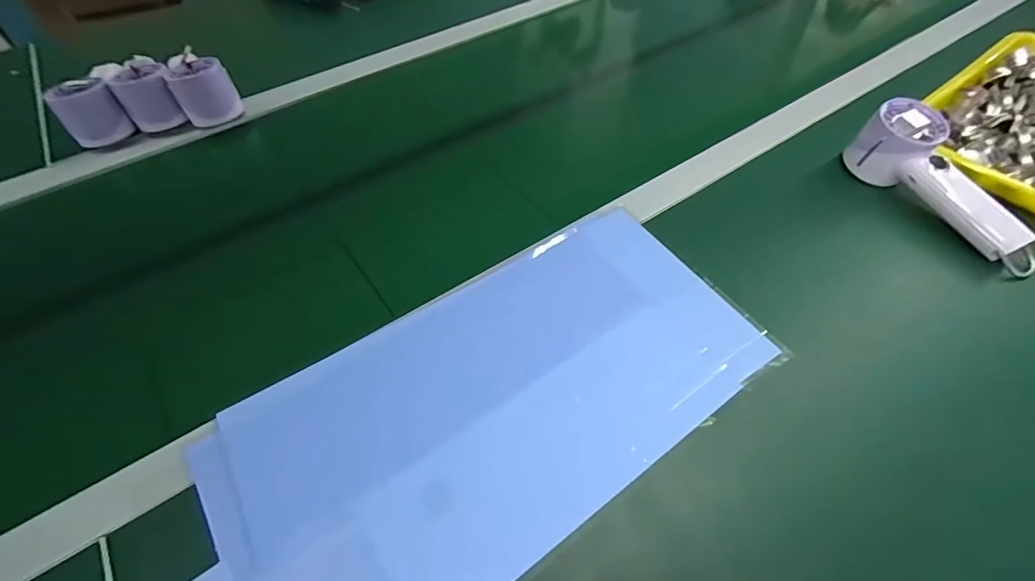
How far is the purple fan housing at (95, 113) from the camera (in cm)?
57.8
